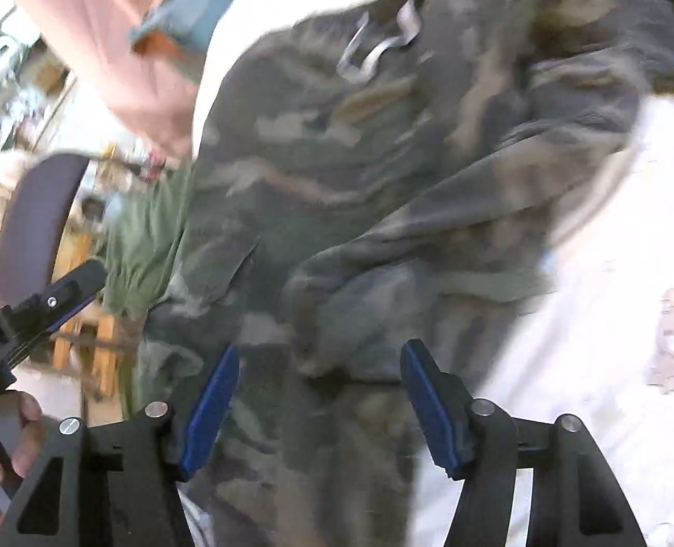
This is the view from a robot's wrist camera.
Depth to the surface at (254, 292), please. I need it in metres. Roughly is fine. About 0.27 m.
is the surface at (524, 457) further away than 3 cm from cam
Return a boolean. True
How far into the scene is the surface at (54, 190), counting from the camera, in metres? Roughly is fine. About 0.51 m.
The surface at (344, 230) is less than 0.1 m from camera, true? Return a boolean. False
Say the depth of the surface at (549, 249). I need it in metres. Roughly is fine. About 0.19 m.
